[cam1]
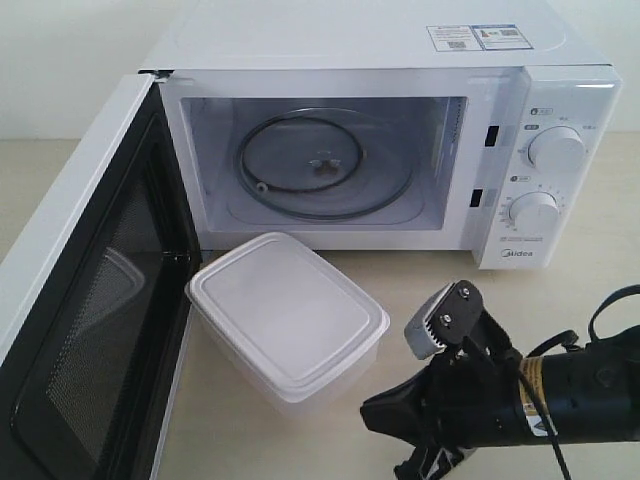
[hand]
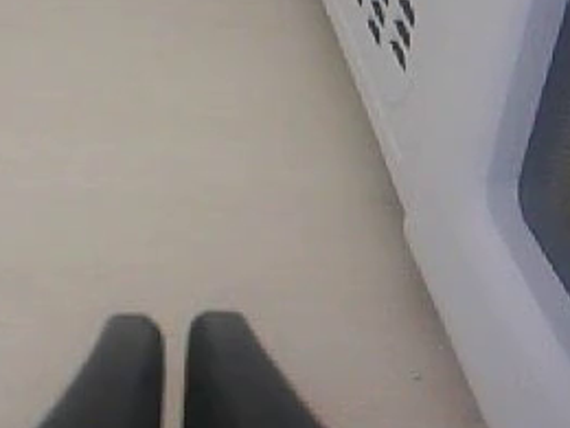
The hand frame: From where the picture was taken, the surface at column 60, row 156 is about 472 millimetres away.
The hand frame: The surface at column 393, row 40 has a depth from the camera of 453 millimetres.
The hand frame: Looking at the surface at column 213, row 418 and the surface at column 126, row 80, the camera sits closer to the surface at column 213, row 418.
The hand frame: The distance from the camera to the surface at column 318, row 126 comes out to 516 millimetres.
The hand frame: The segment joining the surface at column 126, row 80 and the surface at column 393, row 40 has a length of 148 millimetres.
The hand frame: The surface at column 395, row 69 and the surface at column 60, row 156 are 151 millimetres apart.
